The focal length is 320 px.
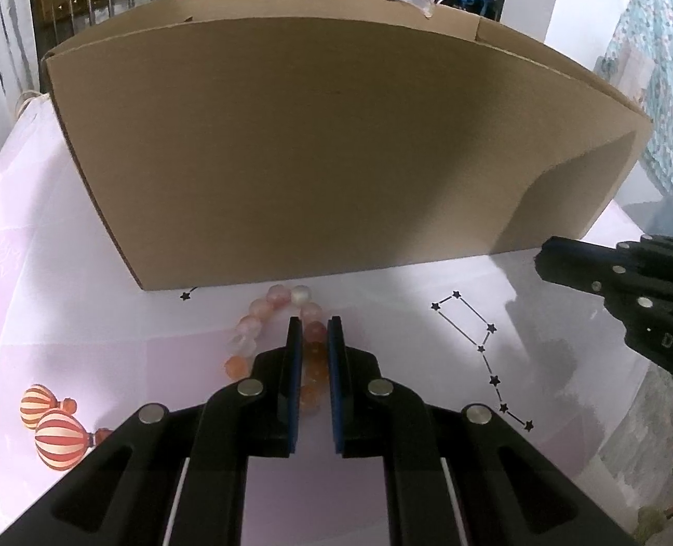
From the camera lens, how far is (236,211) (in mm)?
113

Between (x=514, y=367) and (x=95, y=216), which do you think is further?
(x=95, y=216)

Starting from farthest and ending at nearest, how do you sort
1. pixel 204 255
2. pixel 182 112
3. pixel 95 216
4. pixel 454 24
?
pixel 454 24 → pixel 95 216 → pixel 204 255 → pixel 182 112

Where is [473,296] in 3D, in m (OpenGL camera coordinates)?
(0.072, -0.013, -0.158)

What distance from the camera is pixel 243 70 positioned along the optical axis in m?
0.071

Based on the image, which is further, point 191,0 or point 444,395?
point 191,0

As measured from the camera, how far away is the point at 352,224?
0.133 meters

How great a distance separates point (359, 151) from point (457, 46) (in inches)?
1.94

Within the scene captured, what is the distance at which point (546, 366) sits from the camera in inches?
5.38

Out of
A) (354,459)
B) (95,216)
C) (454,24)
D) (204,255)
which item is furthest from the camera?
(454,24)

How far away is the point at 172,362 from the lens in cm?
11.8

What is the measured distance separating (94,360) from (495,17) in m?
1.883

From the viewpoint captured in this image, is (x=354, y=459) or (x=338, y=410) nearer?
(x=338, y=410)

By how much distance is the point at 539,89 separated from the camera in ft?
0.289

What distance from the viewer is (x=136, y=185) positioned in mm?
92

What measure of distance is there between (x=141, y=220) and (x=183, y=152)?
0.037m

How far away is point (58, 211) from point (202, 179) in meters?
0.159

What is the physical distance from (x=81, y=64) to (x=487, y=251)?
8.19 inches

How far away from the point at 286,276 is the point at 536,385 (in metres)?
0.138

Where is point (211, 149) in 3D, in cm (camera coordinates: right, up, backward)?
(-3.9, 3.9, -9.0)

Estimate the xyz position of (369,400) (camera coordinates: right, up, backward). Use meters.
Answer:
(0.009, -0.033, -0.077)

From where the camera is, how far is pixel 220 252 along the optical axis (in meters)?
0.130

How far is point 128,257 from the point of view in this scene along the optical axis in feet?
0.391
